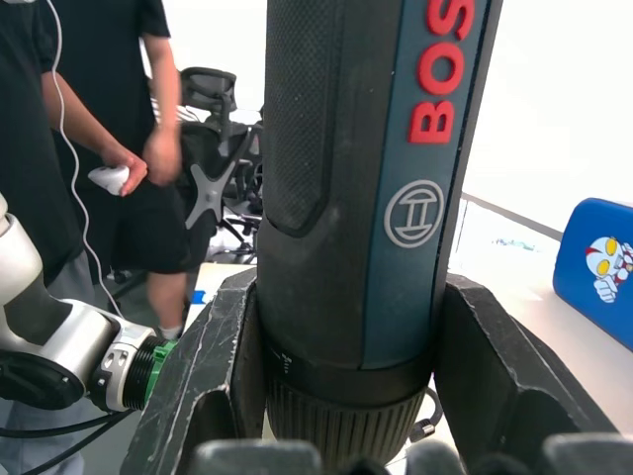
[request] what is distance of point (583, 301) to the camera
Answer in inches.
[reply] It's 25.2 inches away.
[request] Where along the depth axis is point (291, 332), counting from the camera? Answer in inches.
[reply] 2.7 inches from the camera.
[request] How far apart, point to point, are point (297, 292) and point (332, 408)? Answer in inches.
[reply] Somewhere around 1.0 inches.
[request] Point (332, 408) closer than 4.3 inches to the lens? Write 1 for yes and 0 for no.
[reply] 1
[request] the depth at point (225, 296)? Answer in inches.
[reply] It's about 3.0 inches away.
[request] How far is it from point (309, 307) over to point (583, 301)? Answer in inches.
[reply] Around 28.8 inches, point to point.
